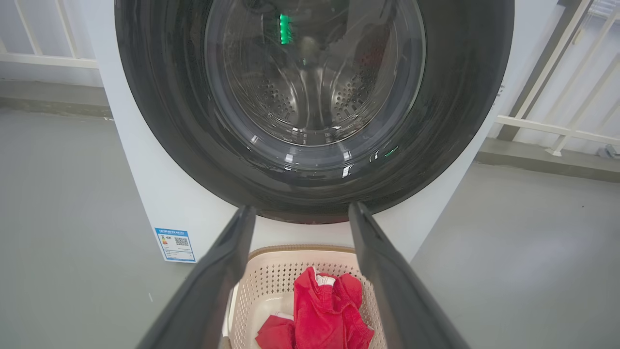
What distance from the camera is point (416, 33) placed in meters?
0.308

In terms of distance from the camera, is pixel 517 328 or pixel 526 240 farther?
pixel 526 240

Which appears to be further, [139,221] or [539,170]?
[539,170]

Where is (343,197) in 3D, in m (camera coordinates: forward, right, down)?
(0.430, 0.060, 0.024)

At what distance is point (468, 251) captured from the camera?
2.563ft

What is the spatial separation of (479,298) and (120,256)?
0.940 meters

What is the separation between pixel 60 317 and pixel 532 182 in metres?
1.877

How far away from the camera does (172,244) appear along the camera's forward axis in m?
0.503

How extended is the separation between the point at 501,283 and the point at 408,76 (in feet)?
2.421

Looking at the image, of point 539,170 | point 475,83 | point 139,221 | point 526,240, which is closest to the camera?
point 475,83

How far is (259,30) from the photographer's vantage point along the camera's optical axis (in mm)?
317

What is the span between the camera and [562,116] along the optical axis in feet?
3.759

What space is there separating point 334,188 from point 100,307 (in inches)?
20.53

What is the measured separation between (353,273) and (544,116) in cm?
140.5

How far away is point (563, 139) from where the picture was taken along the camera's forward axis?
121.0cm

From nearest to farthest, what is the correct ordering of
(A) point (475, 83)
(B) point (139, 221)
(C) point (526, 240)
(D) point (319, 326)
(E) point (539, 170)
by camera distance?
(A) point (475, 83), (D) point (319, 326), (B) point (139, 221), (C) point (526, 240), (E) point (539, 170)

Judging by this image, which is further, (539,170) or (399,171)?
(539,170)

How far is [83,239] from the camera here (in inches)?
21.26

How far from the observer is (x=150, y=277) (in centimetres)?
50.9

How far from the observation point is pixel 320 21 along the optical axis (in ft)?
1.032

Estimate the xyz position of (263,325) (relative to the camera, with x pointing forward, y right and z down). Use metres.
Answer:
(0.475, -0.098, 0.289)

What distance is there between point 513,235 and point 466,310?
1.691 ft

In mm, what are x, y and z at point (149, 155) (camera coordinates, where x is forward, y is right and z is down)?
(380, -266, -47)
